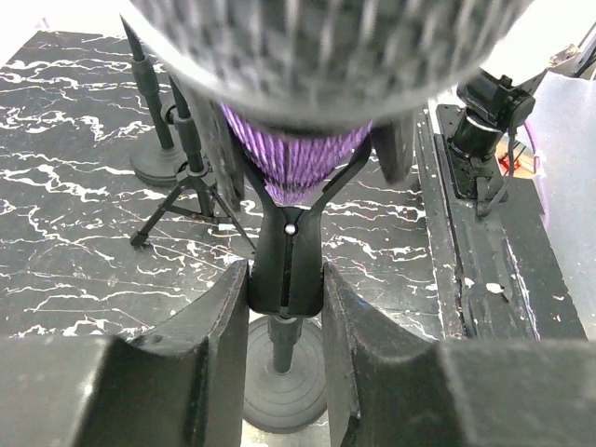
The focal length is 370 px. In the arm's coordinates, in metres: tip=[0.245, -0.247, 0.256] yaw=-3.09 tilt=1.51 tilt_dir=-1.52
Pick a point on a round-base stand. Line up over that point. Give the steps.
Round-base stand: at (282, 402)
Spot straight below the gripper: (286, 271)
Error right in the picture ≈ 0.002 m
Error up in the picture ≈ -0.006 m
Picture right, in the arm's axes = (cos(yaw), sin(yaw)) = (cos(-3.09), sin(-3.09)) = (-0.999, -0.052)
Picture up, in the arm's axes = (-sin(yaw), cos(yaw)) = (0.052, -0.999)
Move = error right × picture right + error up × picture up = 0.002 × (-0.999, -0.052) + (-0.006) × (0.052, -0.999) = (-0.002, 0.006) m
Target = tip + move = (0.245, -0.247) + (-0.002, 0.006) = (0.243, -0.241) m
Length of the move = √((-0.002)² + 0.006²) = 0.006 m
Lined up before the move (within 0.02 m)? 0.006 < 0.02, so yes
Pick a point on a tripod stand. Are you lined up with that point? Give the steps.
Tripod stand: at (193, 176)
Spot straight below the gripper: (286, 271)
Error right in the picture ≈ -0.094 m
Error up in the picture ≈ 0.184 m
Picture right, in the arm's axes = (cos(yaw), sin(yaw)) = (cos(-3.09), sin(-3.09)) = (-0.999, -0.052)
Picture up, in the arm's axes = (-sin(yaw), cos(yaw)) = (0.052, -0.999)
Move = error right × picture right + error up × picture up = -0.094 × (-0.999, -0.052) + 0.184 × (0.052, -0.999) = (0.103, -0.179) m
Target = tip + move = (0.245, -0.247) + (0.103, -0.179) = (0.348, -0.426) m
Length of the move = √(0.103² + (-0.179)²) = 0.207 m
Lined up (within 0.02 m)? 0.207 ≥ 0.02, so no
